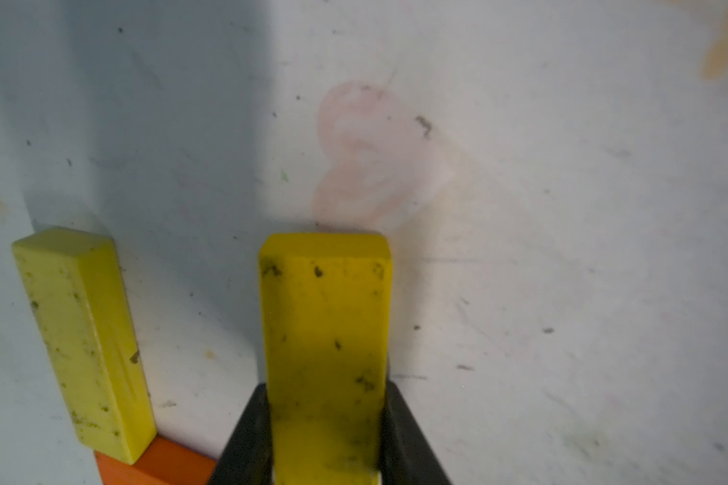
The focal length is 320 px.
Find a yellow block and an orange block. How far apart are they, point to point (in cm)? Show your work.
Yellow block: at (67, 262), depth ≈ 9.9 cm
Orange block: at (169, 467), depth ≈ 13.0 cm
Gap across the image ≈ 8.4 cm
Depth gap = 13.0 - 9.9 = 3.1 cm
Straight-line distance = √(gap across the image² + depth gap²) = √(8.4² + 3.1²) = 9.0 cm
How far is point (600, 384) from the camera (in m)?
0.08
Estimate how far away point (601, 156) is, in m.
0.06
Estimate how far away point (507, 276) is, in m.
0.07
